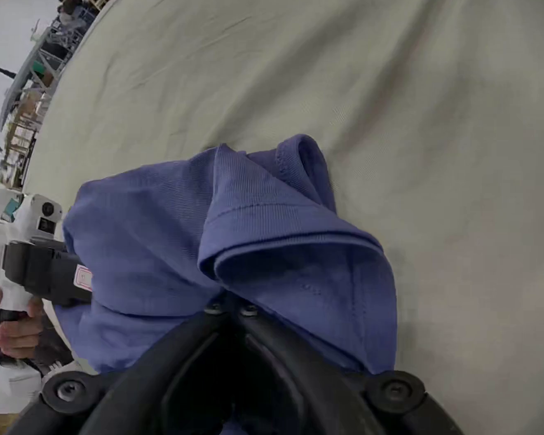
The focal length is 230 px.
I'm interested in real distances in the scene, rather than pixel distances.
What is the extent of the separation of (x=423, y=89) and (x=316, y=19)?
8.9 cm

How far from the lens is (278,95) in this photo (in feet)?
0.42

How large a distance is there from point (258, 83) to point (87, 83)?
18.56 inches

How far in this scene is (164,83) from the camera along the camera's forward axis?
18.5cm

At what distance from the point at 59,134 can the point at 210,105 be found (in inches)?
20.98

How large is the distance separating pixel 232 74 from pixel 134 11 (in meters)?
0.47

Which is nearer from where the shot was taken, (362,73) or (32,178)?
(362,73)

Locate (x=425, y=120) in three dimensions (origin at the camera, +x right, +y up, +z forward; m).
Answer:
(0.077, 0.044, 0.093)

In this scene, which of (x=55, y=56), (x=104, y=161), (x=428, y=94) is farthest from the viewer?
(x=55, y=56)

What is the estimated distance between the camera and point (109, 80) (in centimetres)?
26.8

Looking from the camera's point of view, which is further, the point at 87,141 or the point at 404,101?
the point at 87,141

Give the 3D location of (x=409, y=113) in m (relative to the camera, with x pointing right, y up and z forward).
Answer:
(0.071, 0.049, 0.098)

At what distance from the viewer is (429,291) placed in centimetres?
8.8

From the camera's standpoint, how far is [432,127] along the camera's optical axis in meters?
0.09

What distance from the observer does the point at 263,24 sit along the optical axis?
14.2cm

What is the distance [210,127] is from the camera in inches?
5.72

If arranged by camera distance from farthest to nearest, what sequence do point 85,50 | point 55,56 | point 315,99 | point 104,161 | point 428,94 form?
point 55,56 > point 85,50 > point 104,161 > point 315,99 > point 428,94

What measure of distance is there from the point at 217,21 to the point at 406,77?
183mm

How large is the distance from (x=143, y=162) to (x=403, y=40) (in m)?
0.21

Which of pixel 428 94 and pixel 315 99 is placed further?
pixel 315 99

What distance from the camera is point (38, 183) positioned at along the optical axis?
41.8 centimetres

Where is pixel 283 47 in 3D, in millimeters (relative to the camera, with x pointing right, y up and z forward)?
(12, 112, 130)

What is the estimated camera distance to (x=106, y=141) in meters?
0.22
